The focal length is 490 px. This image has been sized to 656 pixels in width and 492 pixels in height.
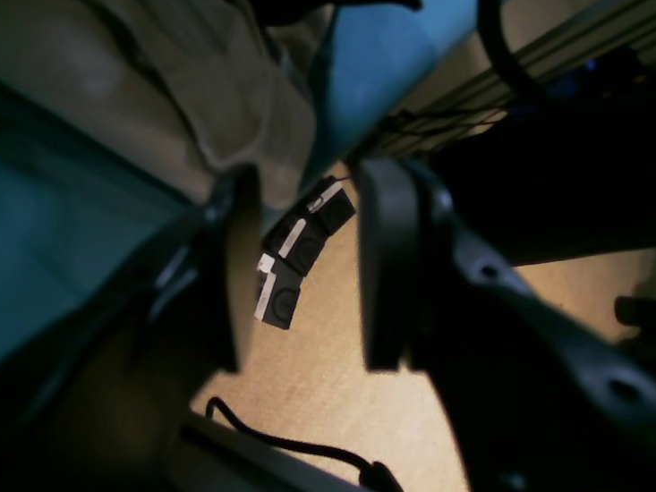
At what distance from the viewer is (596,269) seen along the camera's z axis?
5.332ft

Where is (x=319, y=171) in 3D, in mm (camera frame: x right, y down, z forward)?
(-5, -40, 261)

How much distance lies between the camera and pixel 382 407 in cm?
113.7

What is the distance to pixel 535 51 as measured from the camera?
0.74 meters

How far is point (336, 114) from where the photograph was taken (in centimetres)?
26.7

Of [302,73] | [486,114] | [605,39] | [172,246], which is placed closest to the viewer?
[172,246]

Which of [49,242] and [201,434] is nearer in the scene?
[49,242]

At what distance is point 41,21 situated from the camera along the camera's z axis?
181 mm

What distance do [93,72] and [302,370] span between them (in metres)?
0.93

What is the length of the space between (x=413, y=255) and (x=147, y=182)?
0.16m

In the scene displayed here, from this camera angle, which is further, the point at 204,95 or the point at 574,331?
the point at 204,95

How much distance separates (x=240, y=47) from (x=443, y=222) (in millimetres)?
166

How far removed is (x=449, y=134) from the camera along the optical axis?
984 mm

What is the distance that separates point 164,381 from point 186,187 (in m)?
0.14

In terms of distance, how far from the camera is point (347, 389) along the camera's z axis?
1.10 meters

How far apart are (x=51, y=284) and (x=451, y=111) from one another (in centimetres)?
86.2

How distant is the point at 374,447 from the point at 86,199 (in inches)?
41.20

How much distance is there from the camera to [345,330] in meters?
1.13

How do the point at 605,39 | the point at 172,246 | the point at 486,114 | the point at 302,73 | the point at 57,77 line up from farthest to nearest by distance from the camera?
the point at 486,114, the point at 605,39, the point at 302,73, the point at 57,77, the point at 172,246

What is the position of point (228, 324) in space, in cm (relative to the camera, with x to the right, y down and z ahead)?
(-2.0, 1.6, 9.8)

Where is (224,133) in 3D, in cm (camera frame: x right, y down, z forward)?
(-4.8, -5.2, 22.4)

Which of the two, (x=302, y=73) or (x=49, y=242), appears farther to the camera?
(x=302, y=73)

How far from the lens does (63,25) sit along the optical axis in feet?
0.60
